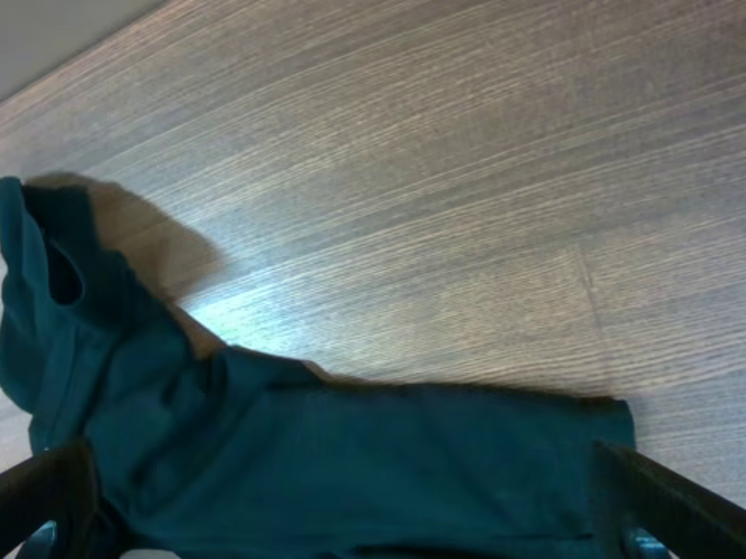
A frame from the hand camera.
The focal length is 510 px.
1. In the wrist image, what vertical offset does the garment seen at (x=268, y=463) have from the end effector's pointing axis?
down by 21.2 cm
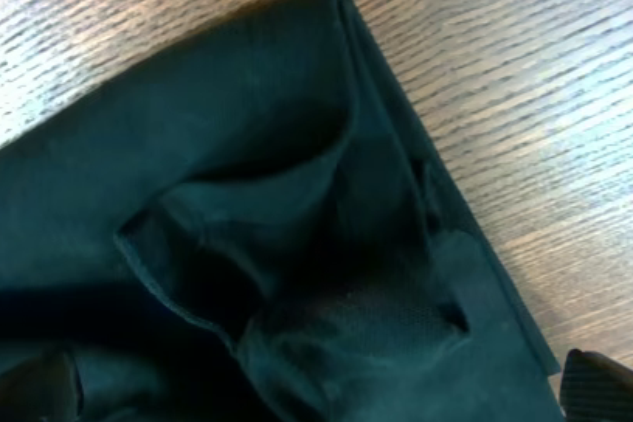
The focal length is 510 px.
2. In the wrist image, what vertical offset does the garment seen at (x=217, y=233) have from the end effector's pointing axis?
up by 0.3 cm
